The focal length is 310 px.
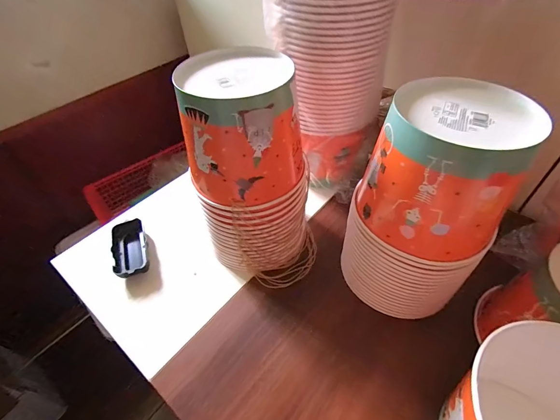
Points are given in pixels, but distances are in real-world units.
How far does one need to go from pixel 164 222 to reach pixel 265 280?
11.92 inches

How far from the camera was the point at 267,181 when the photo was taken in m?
0.360

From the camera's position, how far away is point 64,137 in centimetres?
80.7

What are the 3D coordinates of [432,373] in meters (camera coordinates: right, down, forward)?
(0.182, 0.195, 0.363)

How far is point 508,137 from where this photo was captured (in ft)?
0.838

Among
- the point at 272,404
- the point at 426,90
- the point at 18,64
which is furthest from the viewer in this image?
the point at 18,64

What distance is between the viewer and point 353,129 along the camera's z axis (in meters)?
0.493

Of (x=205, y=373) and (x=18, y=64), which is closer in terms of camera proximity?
(x=205, y=373)

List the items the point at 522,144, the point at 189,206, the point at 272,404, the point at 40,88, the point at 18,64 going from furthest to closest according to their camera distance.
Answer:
the point at 40,88 > the point at 18,64 > the point at 189,206 > the point at 272,404 > the point at 522,144

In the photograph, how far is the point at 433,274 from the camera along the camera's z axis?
1.161 ft

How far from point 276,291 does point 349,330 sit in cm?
11.6

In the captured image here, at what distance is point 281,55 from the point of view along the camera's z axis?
36.9 centimetres

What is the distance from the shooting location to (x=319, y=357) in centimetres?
39.4

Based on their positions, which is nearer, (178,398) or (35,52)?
(178,398)

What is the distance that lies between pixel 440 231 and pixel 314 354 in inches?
8.86

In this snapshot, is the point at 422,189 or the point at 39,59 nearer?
the point at 422,189

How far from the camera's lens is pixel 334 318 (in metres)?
0.430

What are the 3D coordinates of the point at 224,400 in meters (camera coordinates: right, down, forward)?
(-0.067, 0.228, 0.365)

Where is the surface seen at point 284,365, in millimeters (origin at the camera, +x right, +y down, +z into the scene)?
(6, 198, 389)

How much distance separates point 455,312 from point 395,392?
0.482ft

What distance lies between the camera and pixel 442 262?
0.330m

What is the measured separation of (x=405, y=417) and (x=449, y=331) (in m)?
0.127

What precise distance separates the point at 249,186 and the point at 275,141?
0.197 feet
